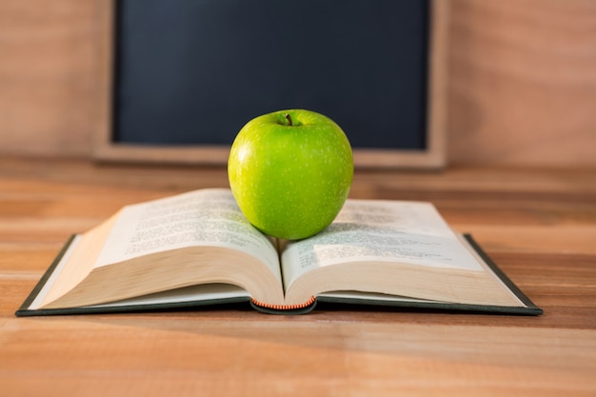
<question>What's the physical length of the open book? (in mm)</question>
<answer>About 283 mm</answer>
<question>Estimate depth: the open book. (in mm)</question>
<answer>About 685 mm</answer>
<question>Tell me the distance from the viewpoint to the green apple. (in mm)</question>
<answer>About 718 mm</answer>
<question>Set the gripper width for the green apple: how wide is it? (in mm)</question>
<answer>About 76 mm</answer>
